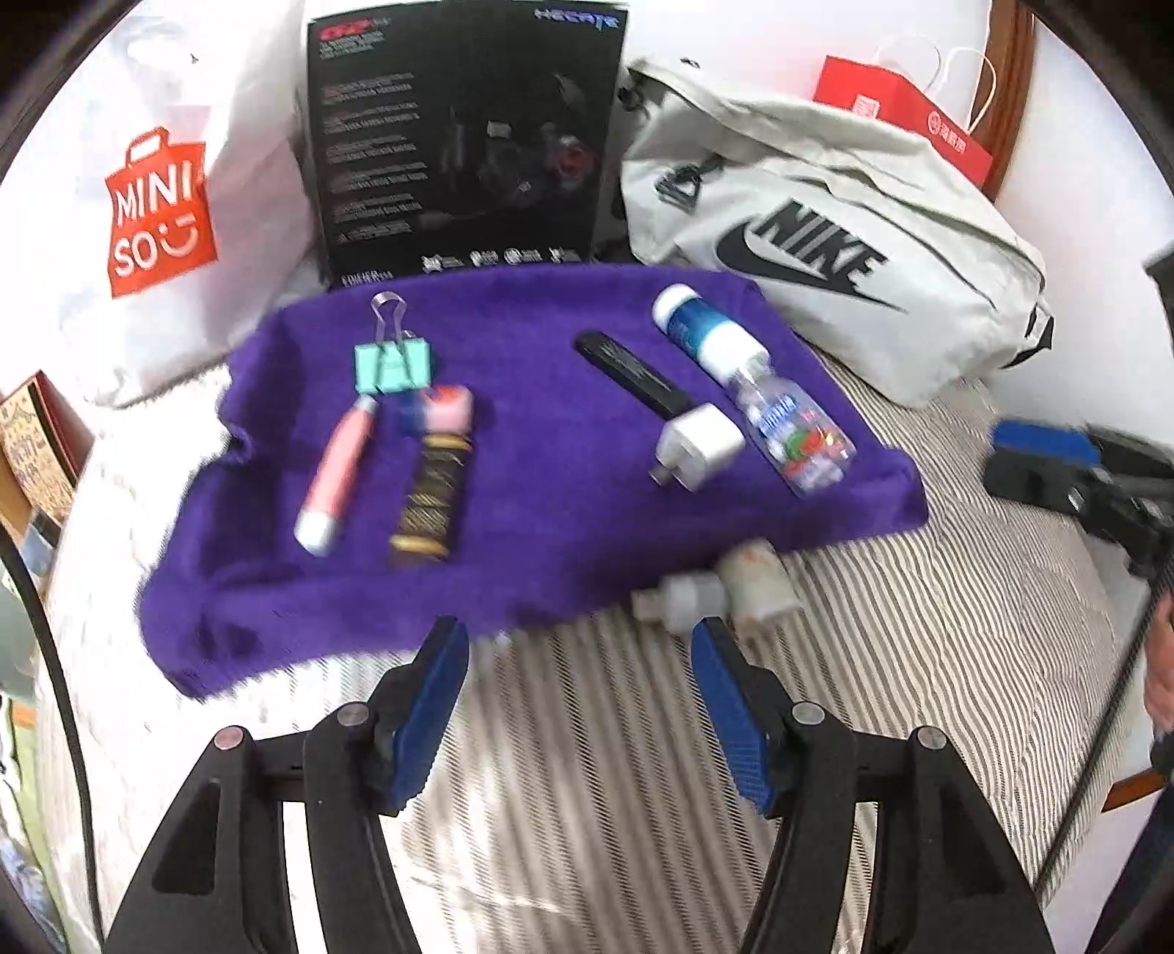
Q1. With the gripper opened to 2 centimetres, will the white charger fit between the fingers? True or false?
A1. false

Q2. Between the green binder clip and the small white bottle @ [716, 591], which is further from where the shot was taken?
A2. green binder clip

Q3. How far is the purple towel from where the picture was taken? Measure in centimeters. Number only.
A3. 19.6

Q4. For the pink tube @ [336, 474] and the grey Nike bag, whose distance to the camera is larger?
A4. grey Nike bag

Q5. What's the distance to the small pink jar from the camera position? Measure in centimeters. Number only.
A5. 19.6

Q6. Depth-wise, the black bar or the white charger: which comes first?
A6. white charger

